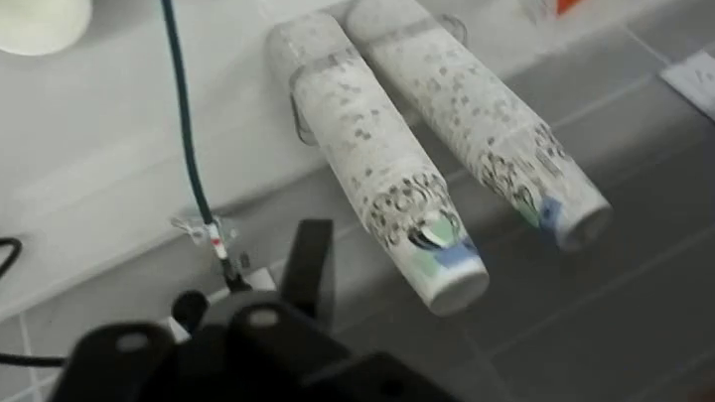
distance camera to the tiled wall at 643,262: 73.8 cm
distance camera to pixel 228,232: 72.4 cm
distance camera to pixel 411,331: 73.8 cm
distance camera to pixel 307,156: 89.1 cm
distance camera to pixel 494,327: 72.5 cm
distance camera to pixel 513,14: 97.1 cm
